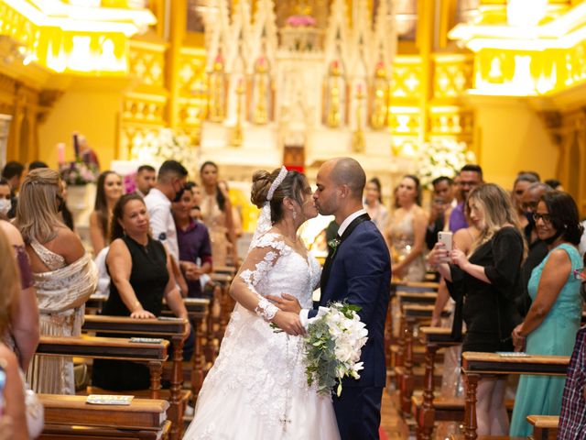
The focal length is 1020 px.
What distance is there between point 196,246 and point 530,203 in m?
2.87

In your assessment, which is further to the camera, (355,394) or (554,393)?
(554,393)

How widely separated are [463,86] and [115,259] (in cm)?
1267

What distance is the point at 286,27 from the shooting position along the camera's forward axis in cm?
1736

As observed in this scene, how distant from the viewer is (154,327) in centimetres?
598

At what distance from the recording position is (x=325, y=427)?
444 cm

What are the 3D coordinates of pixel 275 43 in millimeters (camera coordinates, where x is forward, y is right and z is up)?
(17328, -305, 3006)

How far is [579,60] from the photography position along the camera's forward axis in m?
14.2

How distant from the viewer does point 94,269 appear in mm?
5691

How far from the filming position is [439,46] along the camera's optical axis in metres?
18.2

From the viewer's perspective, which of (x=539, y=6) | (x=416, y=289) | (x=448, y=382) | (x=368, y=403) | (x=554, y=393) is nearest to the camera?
(x=368, y=403)

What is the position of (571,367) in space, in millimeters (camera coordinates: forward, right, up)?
(4133, 1134, -598)

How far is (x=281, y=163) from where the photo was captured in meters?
17.0

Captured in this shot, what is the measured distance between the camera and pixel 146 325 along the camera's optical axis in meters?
5.99

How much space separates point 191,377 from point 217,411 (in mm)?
2981

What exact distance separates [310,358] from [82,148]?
8.81m

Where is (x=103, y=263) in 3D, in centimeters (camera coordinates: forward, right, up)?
(754, -141, -32)

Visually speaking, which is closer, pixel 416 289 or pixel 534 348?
pixel 534 348

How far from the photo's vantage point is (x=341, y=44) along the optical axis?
56.7ft

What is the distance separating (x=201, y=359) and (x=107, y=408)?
3.18 metres

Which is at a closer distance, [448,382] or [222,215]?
[448,382]

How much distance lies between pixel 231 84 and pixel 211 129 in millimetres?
858

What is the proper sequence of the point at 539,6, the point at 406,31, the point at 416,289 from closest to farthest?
the point at 416,289 < the point at 539,6 < the point at 406,31
